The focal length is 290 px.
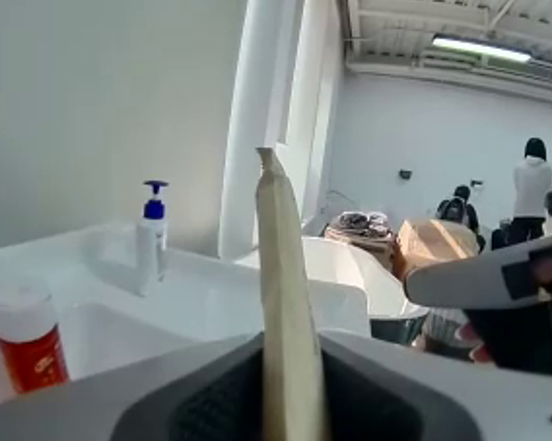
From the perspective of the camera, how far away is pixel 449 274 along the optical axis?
152 mm

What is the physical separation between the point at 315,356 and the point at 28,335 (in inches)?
9.69

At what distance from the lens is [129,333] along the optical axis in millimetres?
352

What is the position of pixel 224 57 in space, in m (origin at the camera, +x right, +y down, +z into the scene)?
(-0.210, -0.645, 1.050)

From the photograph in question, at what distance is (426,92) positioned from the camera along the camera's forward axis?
3517mm

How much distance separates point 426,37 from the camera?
116.93 inches

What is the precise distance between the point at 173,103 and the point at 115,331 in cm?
70.6

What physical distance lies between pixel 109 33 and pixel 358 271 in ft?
4.906

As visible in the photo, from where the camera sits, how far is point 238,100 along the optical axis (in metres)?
1.209

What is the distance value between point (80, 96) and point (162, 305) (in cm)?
47.0

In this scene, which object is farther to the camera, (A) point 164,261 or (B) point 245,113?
(B) point 245,113

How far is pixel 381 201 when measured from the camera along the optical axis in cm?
386.0

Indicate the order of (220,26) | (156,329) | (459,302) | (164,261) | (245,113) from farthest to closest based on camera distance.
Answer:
(245,113)
(220,26)
(164,261)
(156,329)
(459,302)

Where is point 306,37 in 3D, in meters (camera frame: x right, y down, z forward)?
(0.227, -1.398, 1.983)

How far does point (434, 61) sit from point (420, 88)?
16.46 inches

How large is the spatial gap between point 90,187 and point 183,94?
437 mm

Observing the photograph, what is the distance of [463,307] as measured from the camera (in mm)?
147

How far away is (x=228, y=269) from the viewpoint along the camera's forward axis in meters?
0.517

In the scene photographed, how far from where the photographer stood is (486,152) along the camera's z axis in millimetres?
3443

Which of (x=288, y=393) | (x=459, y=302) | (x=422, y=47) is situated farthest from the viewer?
(x=422, y=47)

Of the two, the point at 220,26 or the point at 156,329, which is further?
the point at 220,26

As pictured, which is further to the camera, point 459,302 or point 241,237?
point 241,237

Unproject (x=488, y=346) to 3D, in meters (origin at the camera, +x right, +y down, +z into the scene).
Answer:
(0.136, 0.086, 0.160)
